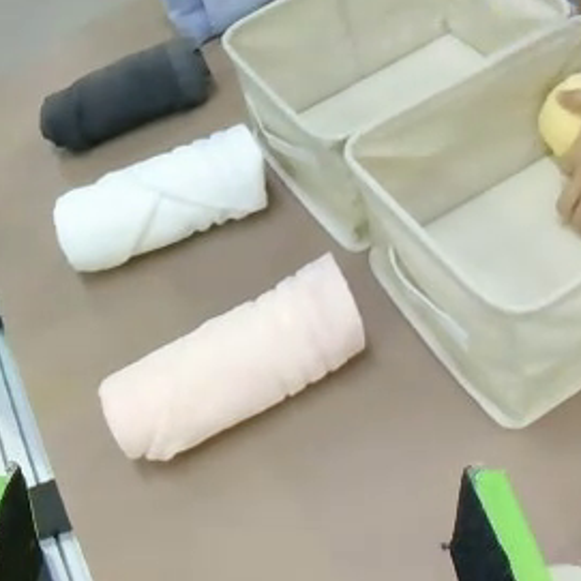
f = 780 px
**If this image were projected onto a thin screen and watched from behind the screen, would the pink roll at 258,354 appear to the right or left of the yellow roll at 558,118?**
right

**If you trim the photo inward from its right edge, which gets cut off first, the pink roll at 258,354 or the yellow roll at 558,118?**
the yellow roll

**The white roll at 200,185 sits toward which compass direction, west or east, if this photo was taken with the camera level and looking south?**
east

**The white roll at 200,185 sits toward which compass direction, east or west, if this photo was taken with the camera level and looking north?**
west

